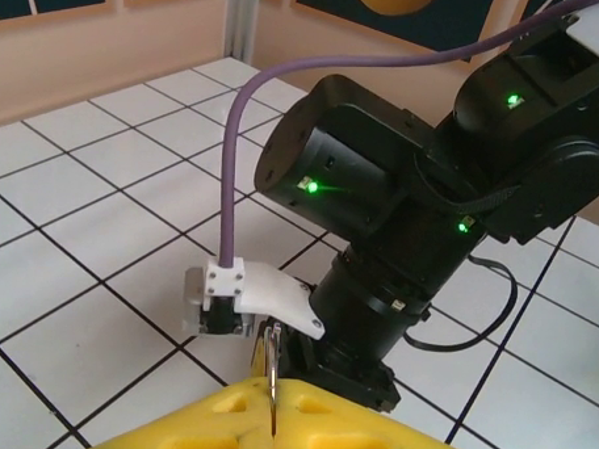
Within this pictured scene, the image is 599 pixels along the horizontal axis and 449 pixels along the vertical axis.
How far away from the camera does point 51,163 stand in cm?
57.5

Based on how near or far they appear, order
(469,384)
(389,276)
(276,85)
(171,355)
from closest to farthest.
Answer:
(389,276)
(171,355)
(469,384)
(276,85)

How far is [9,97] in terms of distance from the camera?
651mm

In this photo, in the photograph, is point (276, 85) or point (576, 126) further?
point (276, 85)

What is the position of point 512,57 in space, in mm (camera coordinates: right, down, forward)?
(102, -80, 254)

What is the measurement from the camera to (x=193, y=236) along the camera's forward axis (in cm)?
51.9

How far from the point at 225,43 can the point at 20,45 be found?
15.72 inches

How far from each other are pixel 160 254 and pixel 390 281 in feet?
0.911

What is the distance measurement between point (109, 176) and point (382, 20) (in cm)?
47.8

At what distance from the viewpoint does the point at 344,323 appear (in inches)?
11.43

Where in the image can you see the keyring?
(271, 359)

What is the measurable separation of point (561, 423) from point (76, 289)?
41.2cm

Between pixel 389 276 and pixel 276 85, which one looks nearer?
pixel 389 276

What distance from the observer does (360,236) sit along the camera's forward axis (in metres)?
0.270

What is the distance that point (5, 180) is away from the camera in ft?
1.761

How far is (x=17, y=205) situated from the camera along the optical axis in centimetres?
50.9

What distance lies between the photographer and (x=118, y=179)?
1.878ft

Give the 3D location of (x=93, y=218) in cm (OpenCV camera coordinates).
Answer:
(-20.9, -0.6, 51.3)
